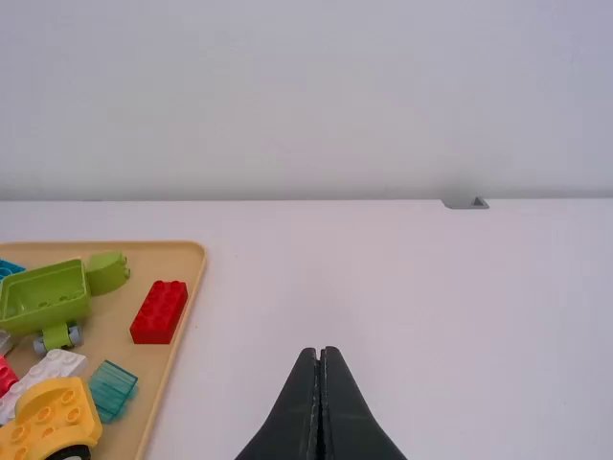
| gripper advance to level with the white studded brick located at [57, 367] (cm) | 14.9 |
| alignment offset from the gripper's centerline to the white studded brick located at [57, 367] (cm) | left 20.6 / down 15.5 |
